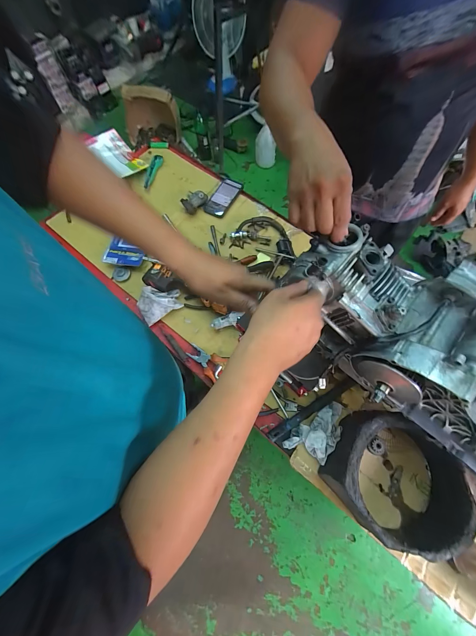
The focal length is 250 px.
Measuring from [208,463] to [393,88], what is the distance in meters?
0.684

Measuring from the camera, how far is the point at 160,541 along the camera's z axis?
0.677ft

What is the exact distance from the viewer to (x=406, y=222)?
739mm

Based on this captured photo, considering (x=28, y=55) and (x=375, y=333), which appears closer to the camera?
(x=375, y=333)

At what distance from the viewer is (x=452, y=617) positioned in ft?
3.085

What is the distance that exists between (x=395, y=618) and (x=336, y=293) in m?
1.512

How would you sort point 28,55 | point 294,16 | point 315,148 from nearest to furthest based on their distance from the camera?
point 315,148 < point 294,16 < point 28,55

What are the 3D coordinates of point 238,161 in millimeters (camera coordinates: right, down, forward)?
(15, -1259, 2126)

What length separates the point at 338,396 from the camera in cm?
66.0

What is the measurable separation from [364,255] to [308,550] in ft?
4.389

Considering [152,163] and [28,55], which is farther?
[28,55]

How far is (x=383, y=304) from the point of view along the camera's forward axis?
1.223 ft

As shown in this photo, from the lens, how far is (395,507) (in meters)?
0.555

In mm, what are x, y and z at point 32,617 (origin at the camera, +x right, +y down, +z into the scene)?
(-123, 180, 149)

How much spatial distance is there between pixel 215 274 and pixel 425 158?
553 millimetres

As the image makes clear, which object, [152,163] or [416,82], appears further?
[152,163]

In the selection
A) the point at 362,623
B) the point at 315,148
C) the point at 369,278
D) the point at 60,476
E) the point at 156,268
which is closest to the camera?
the point at 60,476

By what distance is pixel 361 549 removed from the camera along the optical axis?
103.9 centimetres

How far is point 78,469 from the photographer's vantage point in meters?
0.199

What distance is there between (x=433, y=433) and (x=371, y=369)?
0.599ft

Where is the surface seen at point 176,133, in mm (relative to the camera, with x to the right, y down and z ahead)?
(-490, -1503, 2195)

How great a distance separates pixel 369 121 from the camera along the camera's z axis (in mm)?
521
